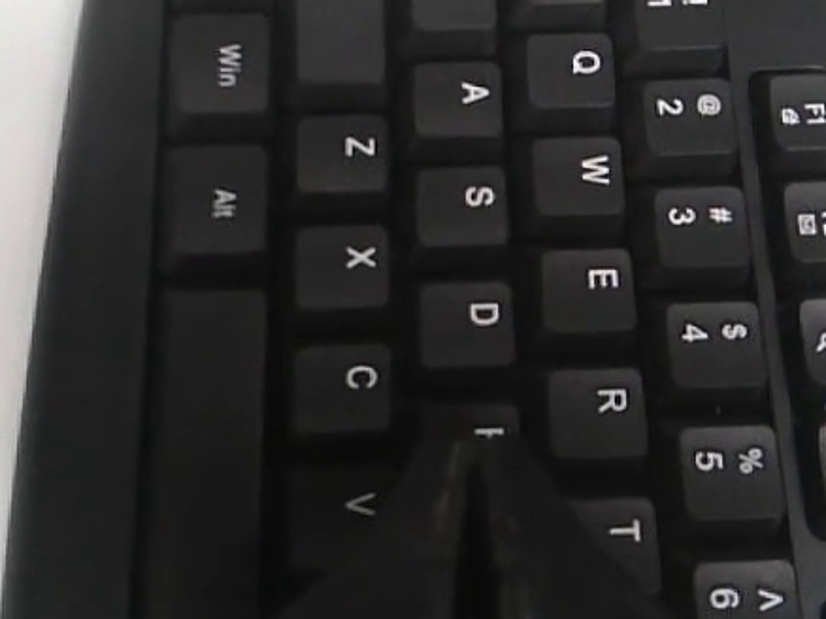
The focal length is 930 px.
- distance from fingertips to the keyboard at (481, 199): 5.7 cm
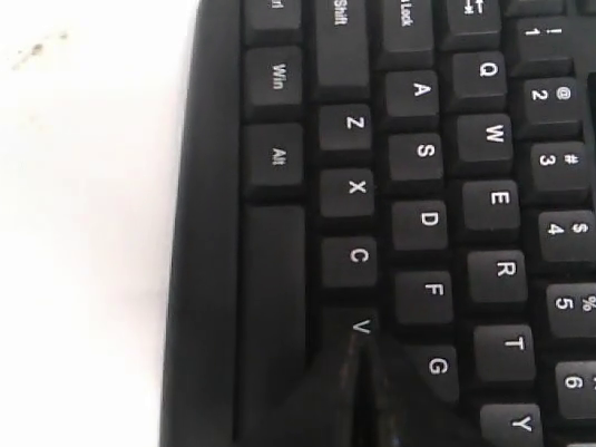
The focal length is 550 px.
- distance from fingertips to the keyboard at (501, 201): 6.5 cm
